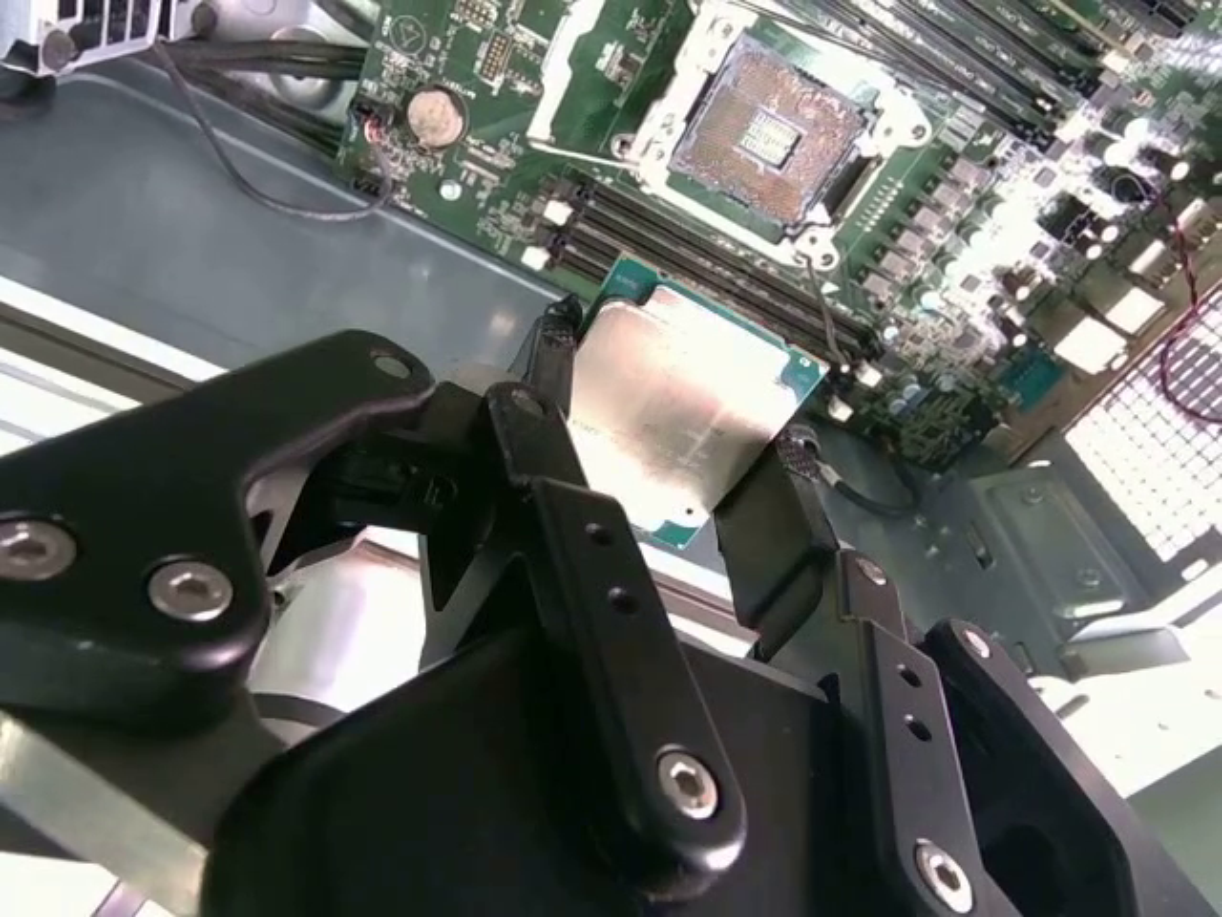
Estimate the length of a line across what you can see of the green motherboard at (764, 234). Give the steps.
Real span ≈ 27.5 cm
Endpoints: (451, 234), (1163, 234)
Apparent span = 1163 - 451 = 712 px
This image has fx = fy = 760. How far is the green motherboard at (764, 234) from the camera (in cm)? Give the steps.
Distance = focal length * real span / apparent span = 760 * 27.5 / 712 = 29.4 cm
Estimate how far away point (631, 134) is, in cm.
28.2
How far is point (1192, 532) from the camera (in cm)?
24.5
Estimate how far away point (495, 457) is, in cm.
10.3
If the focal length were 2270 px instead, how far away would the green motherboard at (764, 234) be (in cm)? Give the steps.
Distance = focal length * real span / apparent span = 2270 * 27.5 / 712 = 87.7 cm
